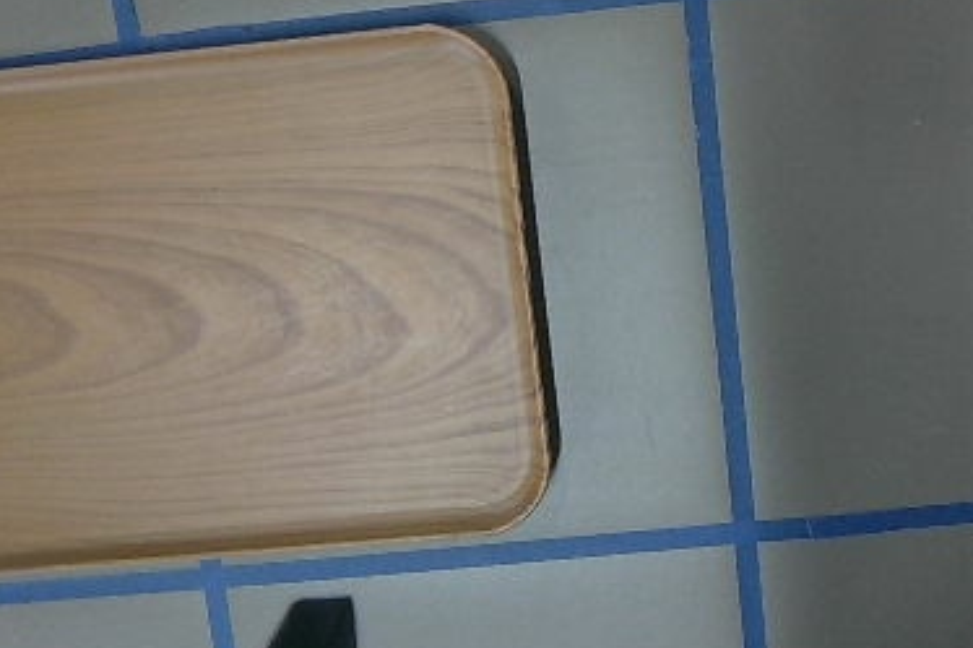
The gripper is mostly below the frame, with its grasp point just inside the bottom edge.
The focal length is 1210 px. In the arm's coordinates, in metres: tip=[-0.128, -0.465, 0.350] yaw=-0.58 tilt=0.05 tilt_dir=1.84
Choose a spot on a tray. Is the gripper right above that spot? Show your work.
Tray: pixel (173, 305)
Where the gripper would land: (690, 256)
Gap right in the image: about -0.228 m
Gap up in the image: about -0.018 m
Image right, in the arm's axes = (cos(yaw), sin(yaw)) = (cos(-0.58), sin(-0.58)) = (0.836, -0.548)
Image up, in the arm's axes = (-sin(yaw), cos(yaw)) = (0.548, 0.836)
Move = gap right * image right + gap up * image up = -0.228 * (0.836, -0.548) + (-0.018) * (0.548, 0.836) = (-0.200, 0.110) m
Target = tip + move = (-0.128, -0.465) + (-0.200, 0.110) = (-0.328, -0.355) m
Length of the move = sqrt((-0.200)^2 + 0.110^2) = 0.228 m
Lined up (within 0.02 m)? 0.228 >= 0.02, so no
